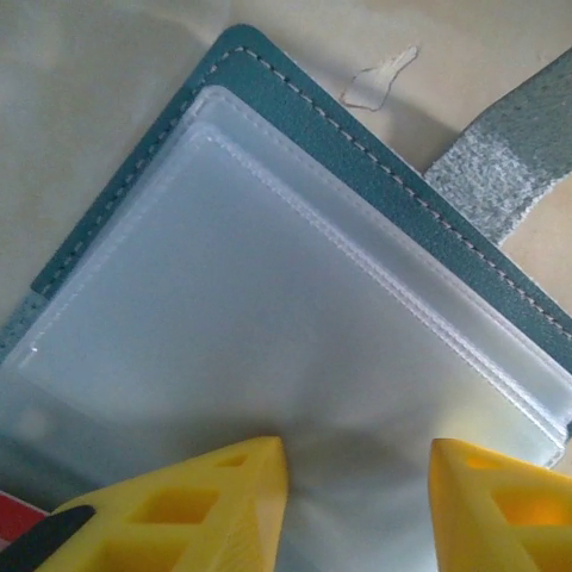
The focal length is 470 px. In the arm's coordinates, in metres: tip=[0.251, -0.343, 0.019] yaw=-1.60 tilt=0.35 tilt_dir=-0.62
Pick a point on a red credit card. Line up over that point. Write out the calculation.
Red credit card: pixel (6, 517)
Spot straight below the gripper: (350, 447)
Error right in the picture ≈ -0.062 m
Error up in the picture ≈ -0.003 m
Picture right, in the arm's axes = (cos(yaw), sin(yaw)) = (cos(-1.60), sin(-1.60)) = (-0.029, -1.000)
Picture up, in the arm's axes = (-sin(yaw), cos(yaw)) = (1.000, -0.029)
Move = error right × picture right + error up × picture up = -0.062 × (-0.029, -1.000) + (-0.003) × (1.000, -0.029) = (-0.001, 0.062) m
Target = tip + move = (0.251, -0.343) + (-0.001, 0.062) = (0.250, -0.281) m
Length of the move = √((-0.001)² + 0.062²) = 0.062 m
Already lined up (within 0.02 m)? 0.062 ≥ 0.02, so no
